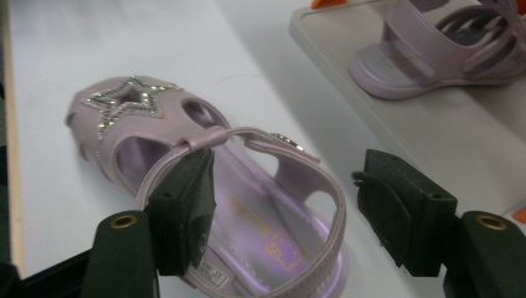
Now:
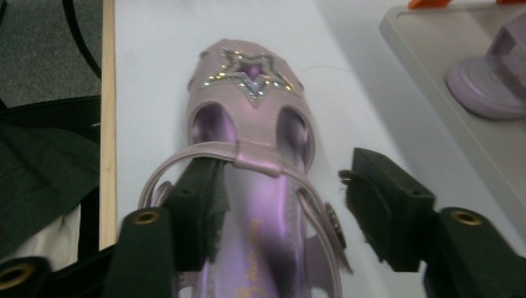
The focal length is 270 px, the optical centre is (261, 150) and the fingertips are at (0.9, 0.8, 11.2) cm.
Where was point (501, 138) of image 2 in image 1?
[404, 116]
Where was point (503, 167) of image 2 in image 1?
[406, 142]
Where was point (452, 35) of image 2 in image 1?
[354, 27]
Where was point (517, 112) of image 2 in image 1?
[412, 90]
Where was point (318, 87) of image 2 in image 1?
[231, 96]
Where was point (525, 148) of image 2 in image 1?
[425, 121]
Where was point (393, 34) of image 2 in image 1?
[300, 34]
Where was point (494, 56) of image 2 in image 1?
[387, 42]
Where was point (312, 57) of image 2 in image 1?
[223, 69]
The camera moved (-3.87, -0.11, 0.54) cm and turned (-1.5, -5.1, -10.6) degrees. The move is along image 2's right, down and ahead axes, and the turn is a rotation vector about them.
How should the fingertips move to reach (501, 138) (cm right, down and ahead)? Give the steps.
Match in image 1: (404, 116)
Lens distortion: small
Without the rotation = (404, 116) rotated by (1.5, 5.1, 10.6) degrees = (441, 138)
Disparity in x = 441 − 501 = -60 px
Pixels from centre = 441 − 261 = 180 px
Depth = (focal length × move right − pixels from centre × move ahead) ÷ disparity = (270 × (-3.87) − 180 × 0.54) ÷ (-60) = (-1044.9 − 97.2) ÷ (-60) = -1142.1 ÷ (-60) = 19.0 cm
Right of the camera ≈ 17.1 cm
Down from the camera ≈ -0.8 cm
Offset = (right, down, depth) − fingertips = (17.1, -0.8, 19.0) − (0.9, 0.8, 11.2) = (16.2, -1.6, 7.8) cm
If I closed now, would that point be between the fingertips? no
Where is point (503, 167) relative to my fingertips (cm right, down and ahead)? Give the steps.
Match in image 1: (406, 142)
Lens distortion: small
Without the rotation = (406, 142) rotated by (1.5, 5.1, 10.6) degrees = (438, 165)
Disparity in x = 438 − 503 = -65 px
Pixels from centre = 438 − 261 = 177 px
Depth = (focal length × move right − pixels from centre × move ahead) ÷ disparity = (270 × (-3.87) − 177 × 0.54) ÷ (-65) = (-1044.9 − 95.58) ÷ (-65) = -1140.48 ÷ (-65) = 17.5 cm
Right of the camera = (x − centre x) × depth ÷ focal length = (503 − 261) × 17.5 ÷ 270 = 15.7 cm
Down from the camera = (y − centre y) × depth ÷ focal length = (167 − 150) × 17.5 ÷ 270 = 1.1 cm
Offset = (right, down, depth) − fingertips = (15.7, 1.1, 17.5) − (0.9, 0.8, 11.2) = (14.8, 0.3, 6.3) cm
If I closed now, would that point be between the fingertips? no
